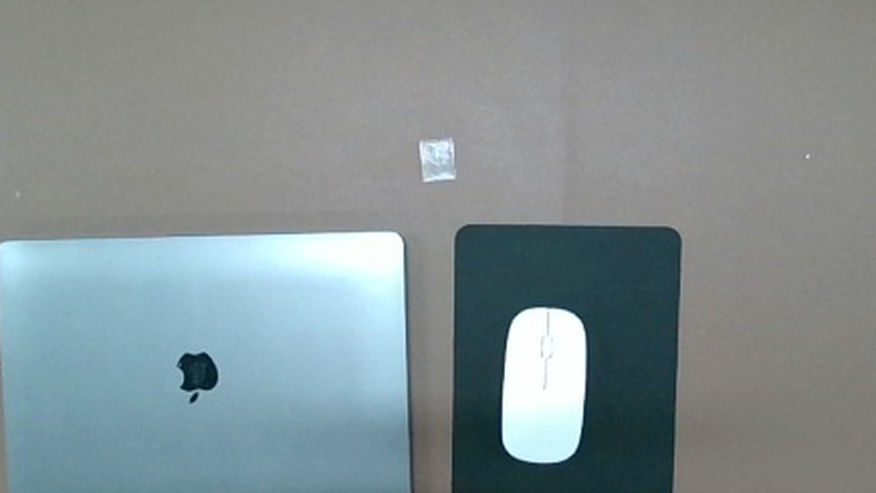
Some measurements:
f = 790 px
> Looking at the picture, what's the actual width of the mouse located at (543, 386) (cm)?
about 5.9 cm
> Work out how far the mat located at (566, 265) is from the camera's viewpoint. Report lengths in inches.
about 22.4 in
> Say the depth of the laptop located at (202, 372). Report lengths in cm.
about 57.8 cm
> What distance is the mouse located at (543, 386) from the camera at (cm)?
about 57.6 cm
